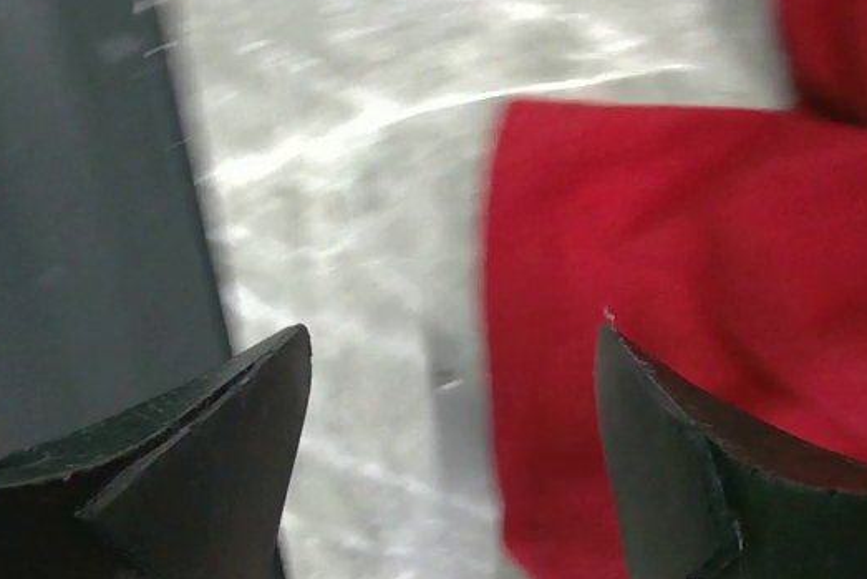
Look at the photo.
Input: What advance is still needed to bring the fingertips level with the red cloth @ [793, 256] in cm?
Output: Still 2.2 centimetres.
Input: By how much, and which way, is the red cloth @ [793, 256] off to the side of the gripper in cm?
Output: That's 8.3 centimetres to the right.
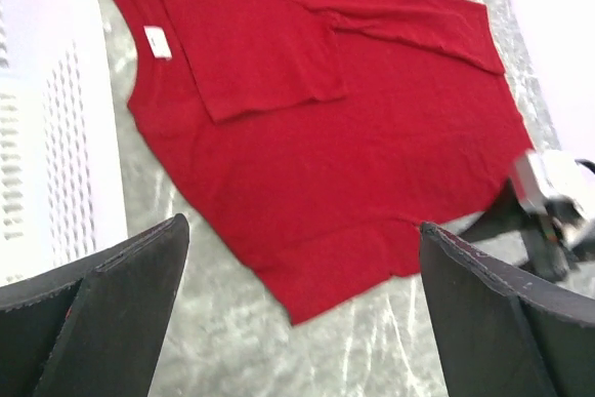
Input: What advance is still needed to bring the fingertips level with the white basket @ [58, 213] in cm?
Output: Still 6.8 centimetres.
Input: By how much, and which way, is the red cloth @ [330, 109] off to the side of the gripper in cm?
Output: That's 1.6 centimetres to the right.
